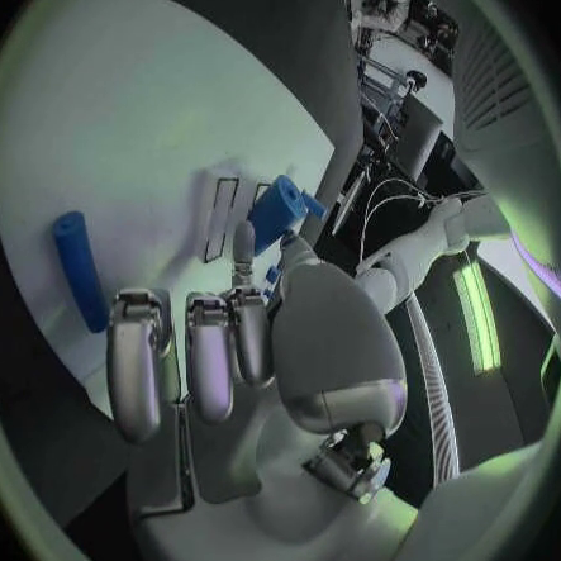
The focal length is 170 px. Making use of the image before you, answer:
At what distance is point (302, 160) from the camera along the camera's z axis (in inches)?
7.76

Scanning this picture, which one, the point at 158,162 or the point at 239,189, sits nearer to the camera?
the point at 158,162

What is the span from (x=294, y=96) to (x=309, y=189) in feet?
0.522

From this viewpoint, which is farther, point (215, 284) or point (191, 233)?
point (215, 284)

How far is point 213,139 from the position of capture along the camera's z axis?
8.4 centimetres

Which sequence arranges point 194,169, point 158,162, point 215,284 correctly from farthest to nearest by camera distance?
point 215,284 > point 194,169 > point 158,162

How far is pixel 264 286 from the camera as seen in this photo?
315 mm

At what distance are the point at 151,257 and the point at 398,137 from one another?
65.24 inches

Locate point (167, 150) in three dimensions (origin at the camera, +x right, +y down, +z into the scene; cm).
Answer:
(-5.6, -5.2, 6.4)

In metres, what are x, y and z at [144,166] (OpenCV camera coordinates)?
(-0.064, -0.043, 0.058)

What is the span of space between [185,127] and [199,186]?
0.033m

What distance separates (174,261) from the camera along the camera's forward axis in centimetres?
10.7

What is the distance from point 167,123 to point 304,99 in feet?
0.450

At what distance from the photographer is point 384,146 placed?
1.778 ft

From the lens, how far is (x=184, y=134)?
0.067 meters

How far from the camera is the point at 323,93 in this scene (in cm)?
15.1

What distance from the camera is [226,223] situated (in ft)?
0.396

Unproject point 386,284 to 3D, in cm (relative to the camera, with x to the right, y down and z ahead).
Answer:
(21.8, 0.7, 31.2)

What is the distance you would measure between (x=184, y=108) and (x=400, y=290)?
42.0 centimetres

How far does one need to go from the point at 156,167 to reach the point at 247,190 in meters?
0.066

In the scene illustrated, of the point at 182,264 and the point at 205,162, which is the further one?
the point at 182,264

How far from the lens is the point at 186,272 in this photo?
125mm

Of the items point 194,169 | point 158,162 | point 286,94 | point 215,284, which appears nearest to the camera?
point 158,162
